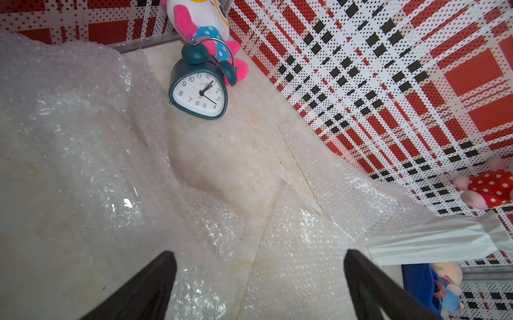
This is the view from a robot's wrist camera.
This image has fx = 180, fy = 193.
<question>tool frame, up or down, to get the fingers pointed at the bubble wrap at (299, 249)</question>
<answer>down</answer>
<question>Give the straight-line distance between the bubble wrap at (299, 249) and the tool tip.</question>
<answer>26.2 cm</answer>
